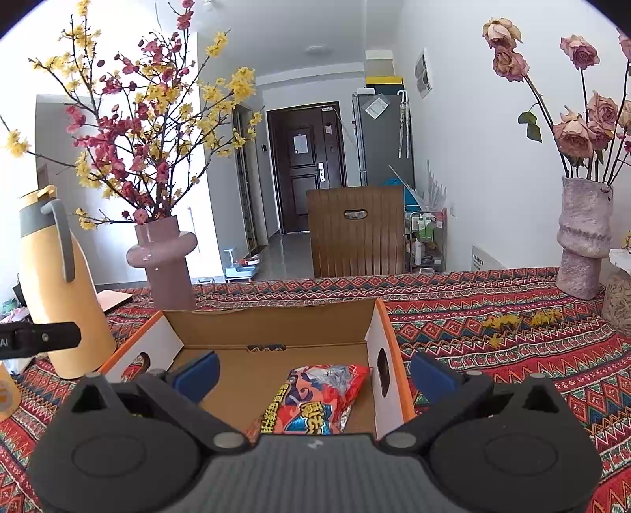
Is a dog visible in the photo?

No, no dog is visible in the photo.

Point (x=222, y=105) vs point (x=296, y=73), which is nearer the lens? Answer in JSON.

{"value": "point (x=222, y=105)"}

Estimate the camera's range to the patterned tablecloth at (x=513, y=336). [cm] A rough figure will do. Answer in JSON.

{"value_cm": 35}

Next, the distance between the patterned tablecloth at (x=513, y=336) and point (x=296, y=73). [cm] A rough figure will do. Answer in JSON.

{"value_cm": 457}

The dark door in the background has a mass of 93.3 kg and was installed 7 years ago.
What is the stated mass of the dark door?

93.3 kg

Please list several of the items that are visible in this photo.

Flower vases, an open box, a colourful packet, a jug and a chair

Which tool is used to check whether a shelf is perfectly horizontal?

A spirit level

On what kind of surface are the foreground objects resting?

They are resting on a table covered with a red patterned cloth.

